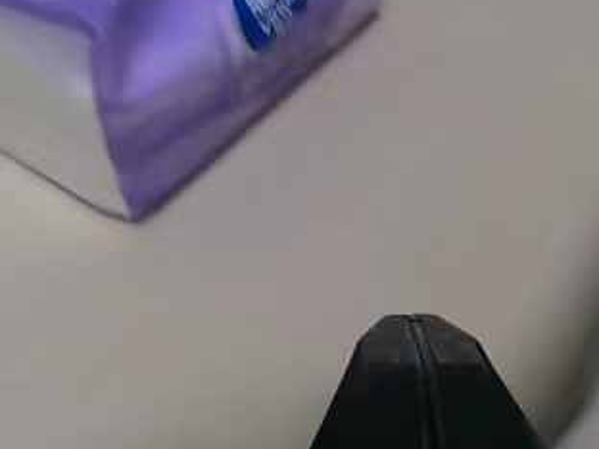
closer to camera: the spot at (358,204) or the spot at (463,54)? the spot at (358,204)
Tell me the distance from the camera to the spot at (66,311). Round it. roughly 18 cm
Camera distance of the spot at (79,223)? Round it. roughly 20 cm
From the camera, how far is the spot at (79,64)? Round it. roughly 17 cm
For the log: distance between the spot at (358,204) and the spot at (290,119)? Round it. roughly 4 cm
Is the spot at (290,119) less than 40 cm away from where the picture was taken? yes
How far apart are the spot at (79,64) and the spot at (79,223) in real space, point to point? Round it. roughly 5 cm
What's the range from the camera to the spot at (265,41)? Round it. roughly 19 cm
